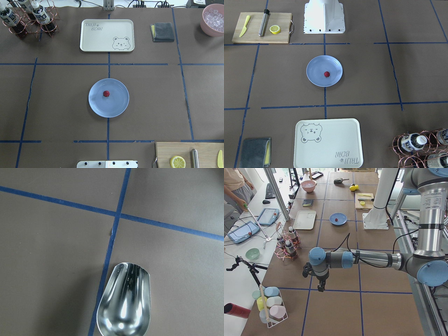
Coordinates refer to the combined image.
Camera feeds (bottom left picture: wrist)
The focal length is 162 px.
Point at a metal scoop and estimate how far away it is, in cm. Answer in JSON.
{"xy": [126, 304], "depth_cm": 31.1}
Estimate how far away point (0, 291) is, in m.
0.330
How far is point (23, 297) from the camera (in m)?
0.331
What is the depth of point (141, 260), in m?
0.338
